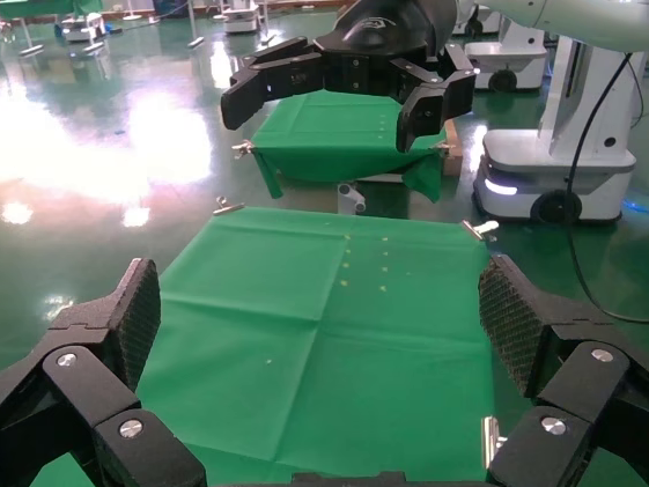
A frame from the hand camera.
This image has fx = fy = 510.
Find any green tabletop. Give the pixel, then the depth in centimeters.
316,333, 80.6 cm
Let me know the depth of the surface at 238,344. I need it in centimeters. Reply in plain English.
From where the picture was taken, the surface at 238,344 is about 77.7 cm away.
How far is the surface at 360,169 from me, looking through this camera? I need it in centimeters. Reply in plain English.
Relative to the camera, the surface at 360,169 sits at a depth of 159.0 cm.
